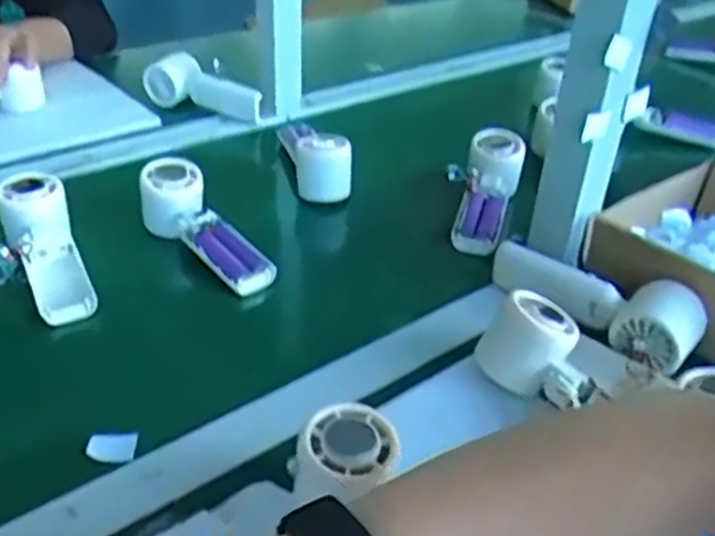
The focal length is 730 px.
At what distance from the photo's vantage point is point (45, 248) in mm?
619

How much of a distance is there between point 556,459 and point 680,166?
80.0cm

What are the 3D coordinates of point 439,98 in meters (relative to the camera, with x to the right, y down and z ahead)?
(0.134, -0.278, 1.197)

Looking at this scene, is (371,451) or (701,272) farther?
(701,272)

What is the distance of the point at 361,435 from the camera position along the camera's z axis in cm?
40.4

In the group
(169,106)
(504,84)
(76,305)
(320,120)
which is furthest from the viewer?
(320,120)

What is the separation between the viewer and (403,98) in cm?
123.1

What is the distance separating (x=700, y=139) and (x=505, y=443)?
0.737 metres

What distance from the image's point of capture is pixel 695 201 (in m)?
0.714

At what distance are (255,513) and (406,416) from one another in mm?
153

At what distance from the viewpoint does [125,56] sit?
1150mm

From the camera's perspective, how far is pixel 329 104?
1.313 m

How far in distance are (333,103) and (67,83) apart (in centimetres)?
50.6

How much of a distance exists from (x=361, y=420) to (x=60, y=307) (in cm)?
28.7

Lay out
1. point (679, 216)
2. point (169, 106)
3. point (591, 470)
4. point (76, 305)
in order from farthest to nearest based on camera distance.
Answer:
point (169, 106) > point (679, 216) > point (76, 305) > point (591, 470)

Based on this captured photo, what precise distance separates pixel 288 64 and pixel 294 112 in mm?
72

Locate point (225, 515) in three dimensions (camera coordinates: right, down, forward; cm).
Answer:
(-7.6, 14.3, 41.9)

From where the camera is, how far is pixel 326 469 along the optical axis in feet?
1.262

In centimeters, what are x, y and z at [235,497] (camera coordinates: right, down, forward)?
(-7.2, 13.5, 42.9)

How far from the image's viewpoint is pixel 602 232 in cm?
59.7

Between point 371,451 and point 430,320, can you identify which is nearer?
point 371,451

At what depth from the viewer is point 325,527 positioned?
0.271 metres
